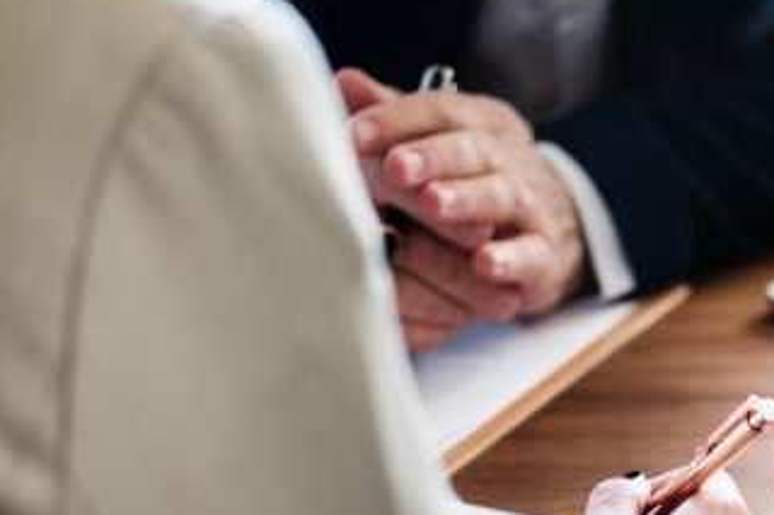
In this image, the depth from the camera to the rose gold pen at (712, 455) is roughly 106.4cm.
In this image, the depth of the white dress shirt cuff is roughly 132.7cm.
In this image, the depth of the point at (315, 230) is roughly 77.2cm.
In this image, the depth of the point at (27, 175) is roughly 75.8cm.
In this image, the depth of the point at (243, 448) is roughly 77.6cm.
